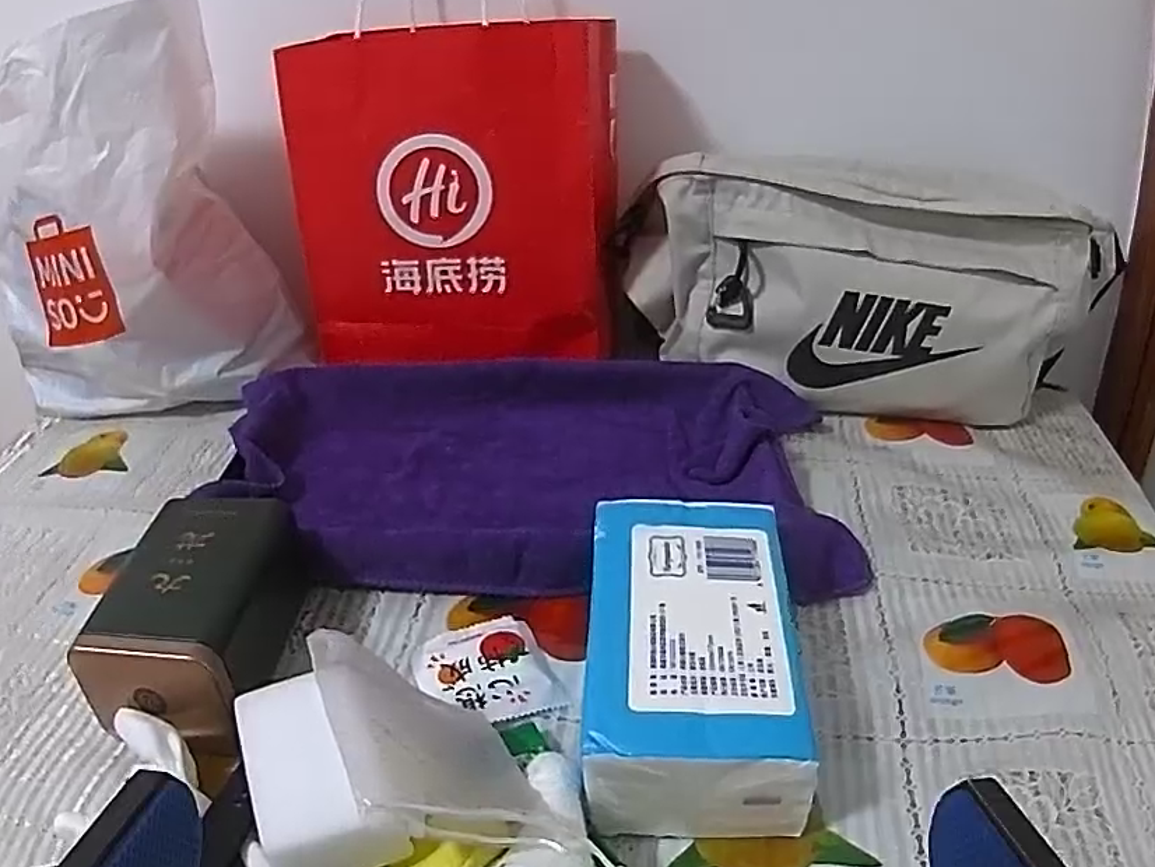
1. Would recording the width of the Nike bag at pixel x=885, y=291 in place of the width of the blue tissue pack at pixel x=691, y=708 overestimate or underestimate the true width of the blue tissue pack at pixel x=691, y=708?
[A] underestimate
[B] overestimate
B
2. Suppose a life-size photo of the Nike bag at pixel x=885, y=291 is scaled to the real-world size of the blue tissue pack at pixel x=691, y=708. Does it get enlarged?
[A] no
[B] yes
A
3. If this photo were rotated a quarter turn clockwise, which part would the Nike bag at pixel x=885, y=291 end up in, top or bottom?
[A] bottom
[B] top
A
